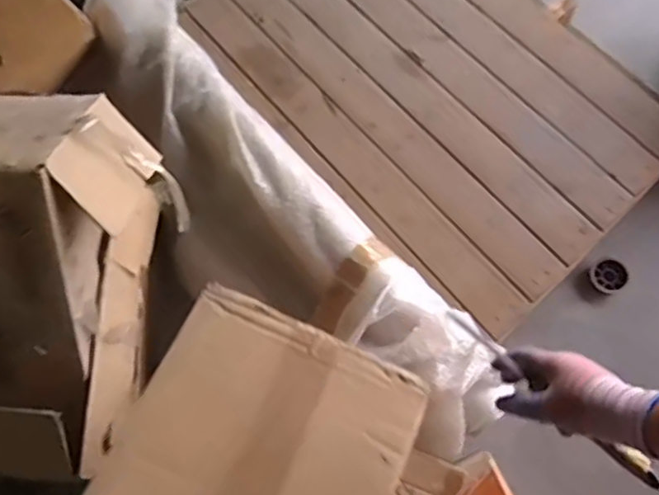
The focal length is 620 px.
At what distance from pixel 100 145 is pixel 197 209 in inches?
12.30

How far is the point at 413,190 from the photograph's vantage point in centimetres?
135.1

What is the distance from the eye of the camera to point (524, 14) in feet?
4.805

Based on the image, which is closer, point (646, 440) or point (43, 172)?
point (646, 440)

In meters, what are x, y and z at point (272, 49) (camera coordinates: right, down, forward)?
(-0.136, -0.471, 1.490)

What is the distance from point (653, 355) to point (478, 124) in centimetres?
62.3

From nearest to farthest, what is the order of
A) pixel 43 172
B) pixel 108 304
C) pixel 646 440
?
pixel 646 440 → pixel 43 172 → pixel 108 304

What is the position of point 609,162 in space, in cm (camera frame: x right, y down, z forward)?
(59.7, -18.2, 133.1)

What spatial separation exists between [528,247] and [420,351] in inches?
15.43

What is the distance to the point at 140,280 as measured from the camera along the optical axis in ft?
3.941

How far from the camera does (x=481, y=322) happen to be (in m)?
1.219

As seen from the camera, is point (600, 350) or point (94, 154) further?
point (600, 350)

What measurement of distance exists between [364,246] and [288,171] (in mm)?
222

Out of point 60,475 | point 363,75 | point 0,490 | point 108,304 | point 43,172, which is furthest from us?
point 363,75

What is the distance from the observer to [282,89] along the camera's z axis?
1458 millimetres

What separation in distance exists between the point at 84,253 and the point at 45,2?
0.625 m

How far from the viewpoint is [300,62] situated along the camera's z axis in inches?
58.32

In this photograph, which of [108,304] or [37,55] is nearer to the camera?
[108,304]

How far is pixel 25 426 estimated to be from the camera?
91.8 cm

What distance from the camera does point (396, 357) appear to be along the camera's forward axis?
1066 mm

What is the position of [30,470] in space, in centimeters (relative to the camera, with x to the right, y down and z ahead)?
(-45.7, 34.1, 95.5)

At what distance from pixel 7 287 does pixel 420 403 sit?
0.635 metres

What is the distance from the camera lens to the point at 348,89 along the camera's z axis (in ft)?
4.759
